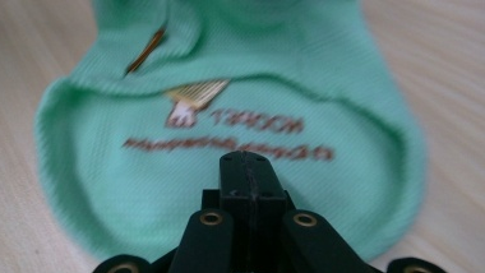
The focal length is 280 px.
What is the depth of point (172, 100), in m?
0.14
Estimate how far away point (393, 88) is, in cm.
14.0
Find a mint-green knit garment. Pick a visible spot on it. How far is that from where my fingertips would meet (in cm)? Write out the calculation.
Where the fingertips would meet: at (236, 169), depth: about 11.2 cm
Mint-green knit garment: at (231, 128), depth: about 11.8 cm
Forward = object depth - fingertip depth = 11.8 - 11.2 = 0.6 cm
Right of the fingertips: about -0.1 cm
Down from the fingertips: about -1.7 cm
Straight-line distance = sqrt(forward^2 + right^2 + down^2) = sqrt(0.6^2 + (-0.1)^2 + (-1.7)^2) = 1.8 cm
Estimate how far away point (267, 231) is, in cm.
7.4
